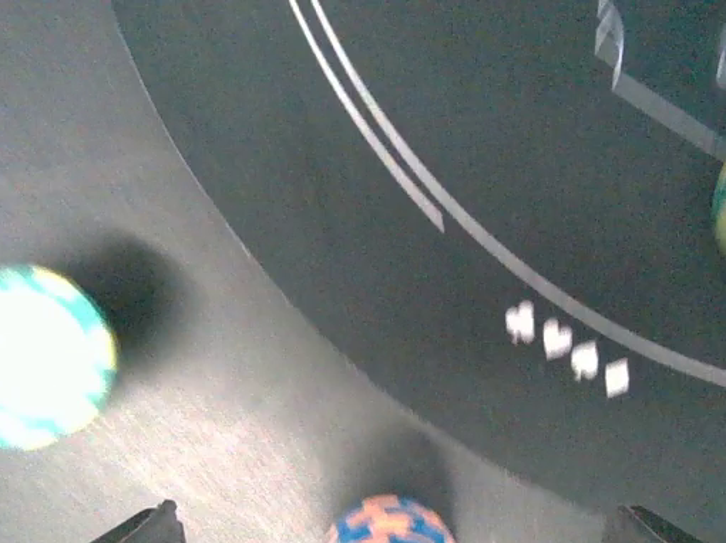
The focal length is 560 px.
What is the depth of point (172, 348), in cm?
15.9
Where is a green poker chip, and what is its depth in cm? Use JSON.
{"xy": [22, 347], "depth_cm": 12.8}
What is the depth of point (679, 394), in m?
0.161
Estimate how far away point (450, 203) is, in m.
0.152
